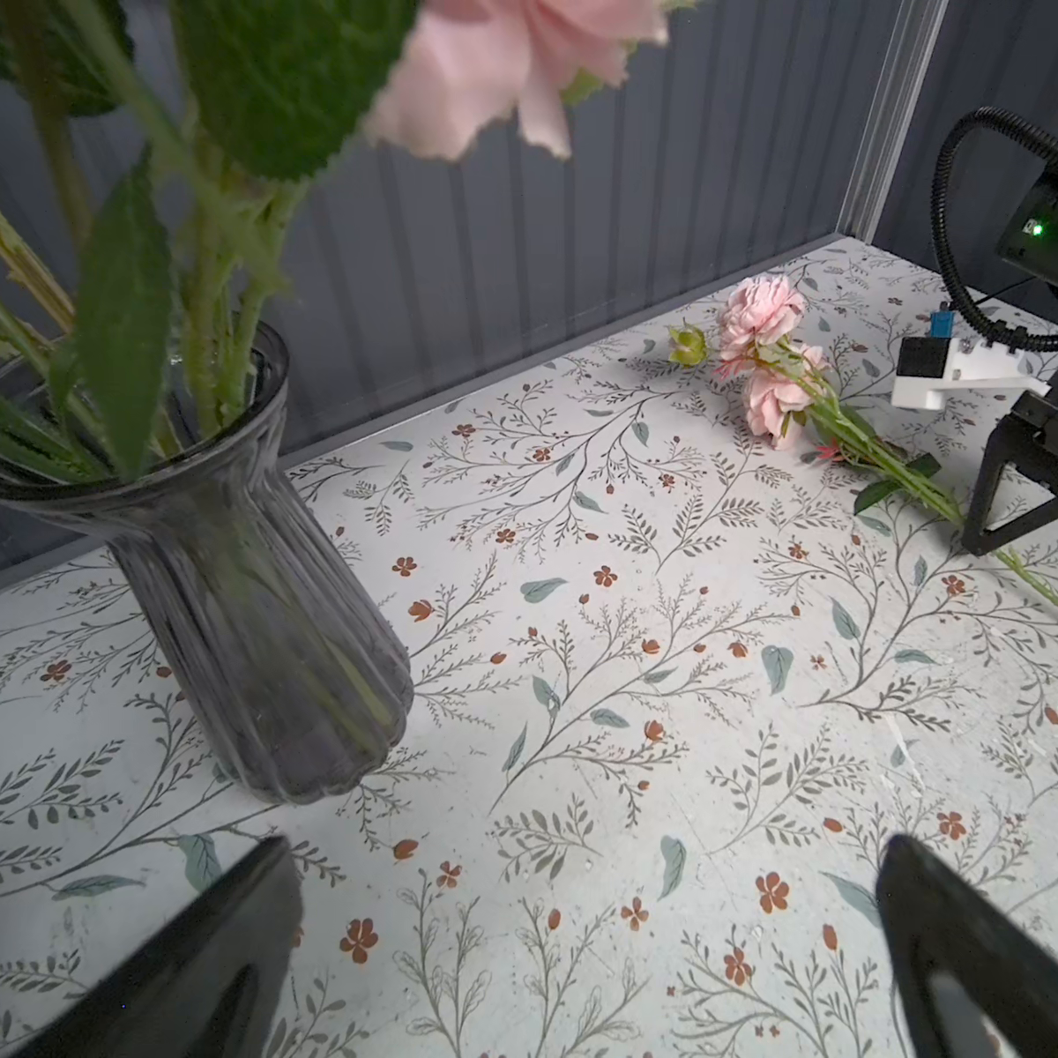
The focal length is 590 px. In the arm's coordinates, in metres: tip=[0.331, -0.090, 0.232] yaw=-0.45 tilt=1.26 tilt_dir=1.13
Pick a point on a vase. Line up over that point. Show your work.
Vase: at (330, 703)
Where the gripper would land: (596, 1049)
Offset right in the image: about -0.113 m
Offset up in the image: about 0.101 m
Image right, in the arm's axes = (cos(yaw), sin(yaw)) = (cos(-0.45), sin(-0.45)) = (0.900, -0.435)
Image up, in the arm's axes = (-sin(yaw), cos(yaw)) = (0.435, 0.900)
Move = offset right * image right + offset up * image up = -0.113 * (0.900, -0.435) + 0.101 * (0.435, 0.900) = (-0.058, 0.140) m
Goal = tip + move = (0.331, -0.090) + (-0.058, 0.140) = (0.273, 0.050) m
Distance to move = sqrt((-0.058)^2 + 0.140^2) = 0.152 m
Already lined up (within 0.02 m)? 0.152 >= 0.02, so no
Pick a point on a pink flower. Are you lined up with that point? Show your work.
Pink flower: at (764, 306)
Where the gripper would land: (596, 1049)
Offset right in the image: about 0.139 m
Offset up in the image: about 0.413 m
Image right, in the arm's axes = (cos(yaw), sin(yaw)) = (cos(-0.45), sin(-0.45)) = (0.900, -0.435)
Image up, in the arm's axes = (-sin(yaw), cos(yaw)) = (0.435, 0.900)
Move = offset right * image right + offset up * image up = 0.139 * (0.900, -0.435) + 0.413 * (0.435, 0.900) = (0.305, 0.311) m
Goal = tip + move = (0.331, -0.090) + (0.305, 0.311) = (0.636, 0.221) m
Distance to move = sqrt(0.305^2 + 0.311^2) = 0.436 m
Lined up (within 0.02 m)? 0.436 >= 0.02, so no
